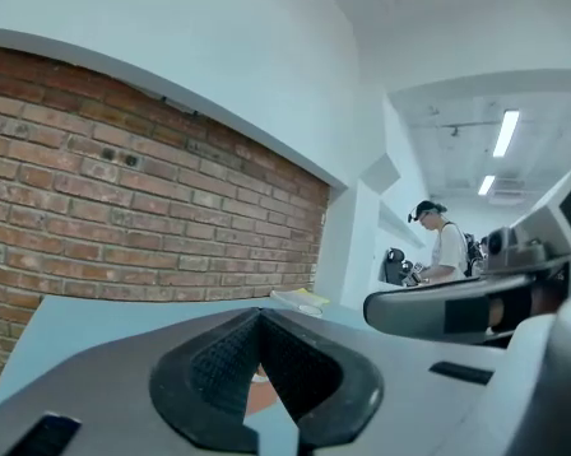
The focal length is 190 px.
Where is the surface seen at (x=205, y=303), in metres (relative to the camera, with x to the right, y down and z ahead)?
(-0.285, 0.284, 0.645)

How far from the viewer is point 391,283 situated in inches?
86.95

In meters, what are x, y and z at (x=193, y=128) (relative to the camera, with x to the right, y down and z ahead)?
(-0.311, -0.348, 0.564)

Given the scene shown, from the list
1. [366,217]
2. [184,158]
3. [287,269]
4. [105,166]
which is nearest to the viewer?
[105,166]

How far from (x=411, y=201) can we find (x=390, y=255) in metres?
0.889

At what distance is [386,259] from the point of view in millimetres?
2260

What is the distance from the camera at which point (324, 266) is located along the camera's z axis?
1149mm

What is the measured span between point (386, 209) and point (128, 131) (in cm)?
191.8

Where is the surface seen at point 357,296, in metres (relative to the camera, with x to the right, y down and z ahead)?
(0.470, 0.439, 1.208)

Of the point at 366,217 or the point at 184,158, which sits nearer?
the point at 184,158

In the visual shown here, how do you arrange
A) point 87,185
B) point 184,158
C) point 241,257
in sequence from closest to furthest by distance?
point 87,185 < point 184,158 < point 241,257

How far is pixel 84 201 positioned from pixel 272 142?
2.185 ft

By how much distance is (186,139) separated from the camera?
554 millimetres

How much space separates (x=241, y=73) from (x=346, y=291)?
3.790ft

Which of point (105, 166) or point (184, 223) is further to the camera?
point (184, 223)

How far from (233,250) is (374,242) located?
999 mm

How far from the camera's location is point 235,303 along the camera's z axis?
723 mm

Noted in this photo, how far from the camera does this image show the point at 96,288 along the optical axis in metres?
0.389

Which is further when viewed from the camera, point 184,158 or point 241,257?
point 241,257

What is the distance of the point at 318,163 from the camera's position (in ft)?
2.847

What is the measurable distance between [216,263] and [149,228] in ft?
0.898

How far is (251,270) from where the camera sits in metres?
0.817

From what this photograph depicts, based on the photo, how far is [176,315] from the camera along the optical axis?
50.2cm
